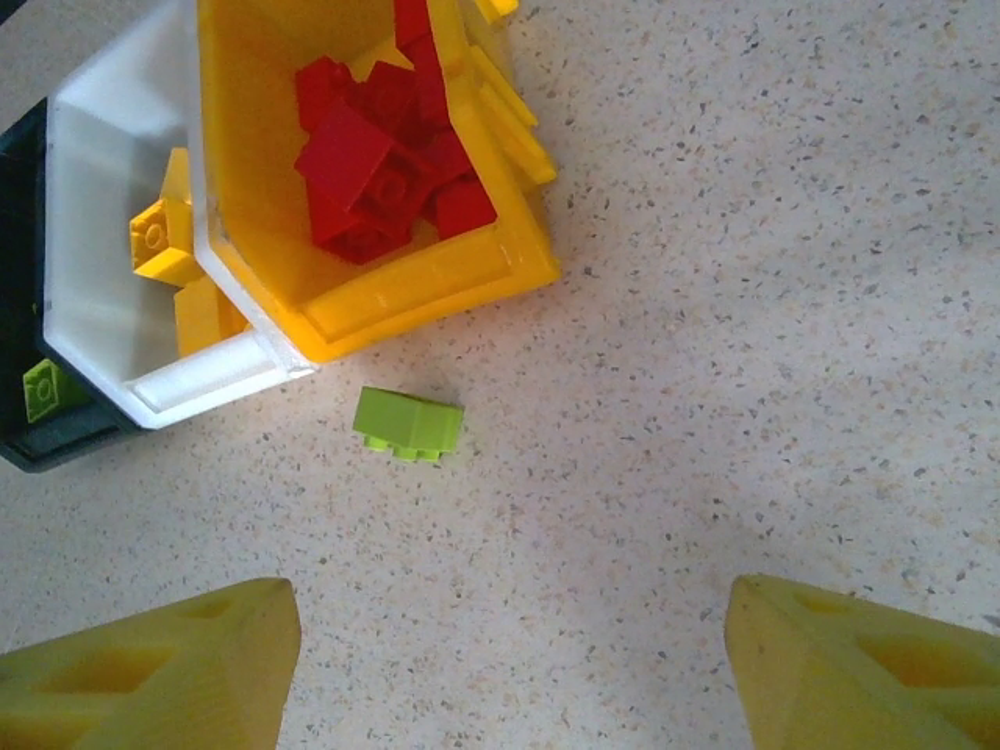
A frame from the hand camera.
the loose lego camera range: 0.237 metres.
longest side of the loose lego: 0.043 metres.
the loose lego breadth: 0.026 metres.
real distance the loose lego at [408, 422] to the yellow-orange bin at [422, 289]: 0.051 metres.
